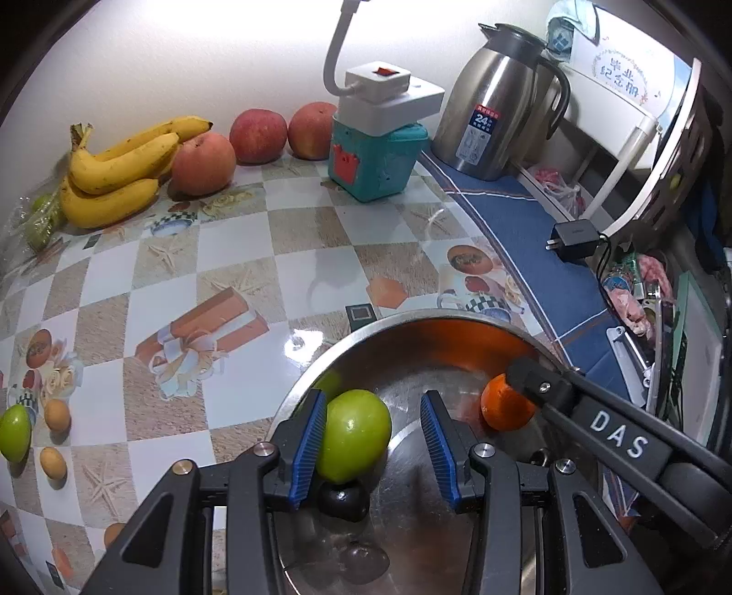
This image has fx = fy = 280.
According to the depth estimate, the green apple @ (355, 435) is 12.7 cm from the camera.
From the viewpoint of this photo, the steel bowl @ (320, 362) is 14.6 cm away.
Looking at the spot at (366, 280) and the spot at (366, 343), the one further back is the spot at (366, 280).
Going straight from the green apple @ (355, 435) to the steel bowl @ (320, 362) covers 4.2 cm.
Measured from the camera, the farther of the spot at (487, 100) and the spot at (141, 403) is the spot at (487, 100).
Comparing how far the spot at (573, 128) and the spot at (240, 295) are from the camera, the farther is the spot at (573, 128).
